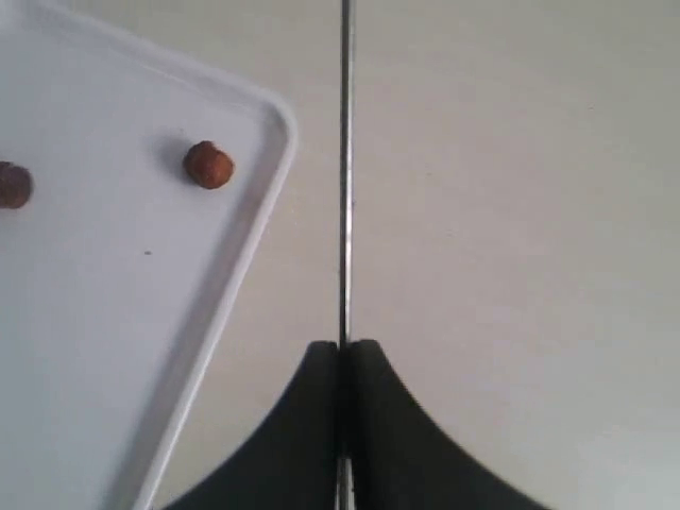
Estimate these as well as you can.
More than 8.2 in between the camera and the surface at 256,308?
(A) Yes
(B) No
(A)
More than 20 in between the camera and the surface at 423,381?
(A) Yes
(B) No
(B)
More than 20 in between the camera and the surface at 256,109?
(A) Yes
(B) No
(B)
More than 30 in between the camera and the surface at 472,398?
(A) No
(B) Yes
(A)
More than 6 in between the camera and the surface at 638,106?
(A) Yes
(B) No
(A)
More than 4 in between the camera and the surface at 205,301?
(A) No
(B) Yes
(B)
